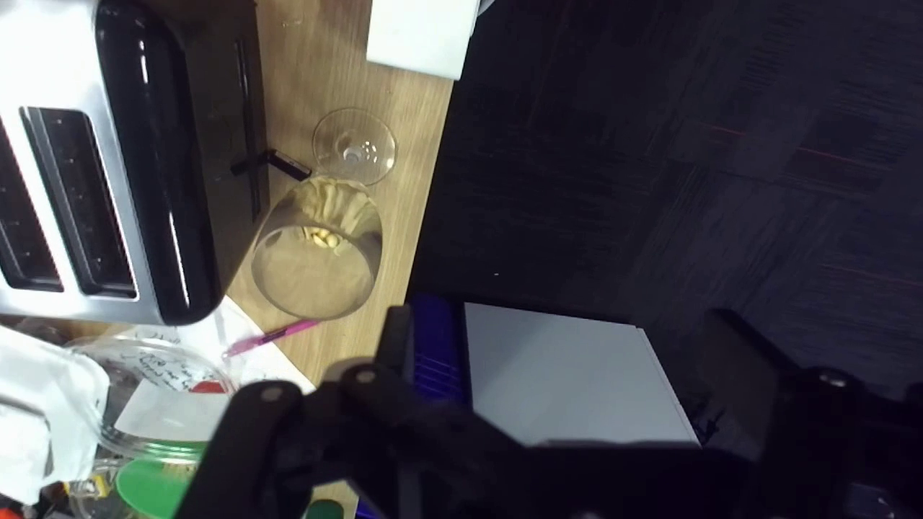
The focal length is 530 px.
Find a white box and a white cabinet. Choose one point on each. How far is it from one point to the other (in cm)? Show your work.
White box: at (425, 36), depth ≈ 40.7 cm
White cabinet: at (570, 390), depth ≈ 140.8 cm
Difference across the image ≈ 60.4 cm
Depth difference = 140.8 − 40.7 = 100.1 cm
Straight-line distance = √(difference across the image² + depth difference²) = √(60.4² + 100.1²) = 116.9 cm
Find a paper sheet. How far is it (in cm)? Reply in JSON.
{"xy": [252, 364], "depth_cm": 67.2}
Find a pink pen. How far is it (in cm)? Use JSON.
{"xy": [271, 336], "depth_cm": 65.1}
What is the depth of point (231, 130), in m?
0.405
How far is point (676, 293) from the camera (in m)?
1.740
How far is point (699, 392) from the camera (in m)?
2.027
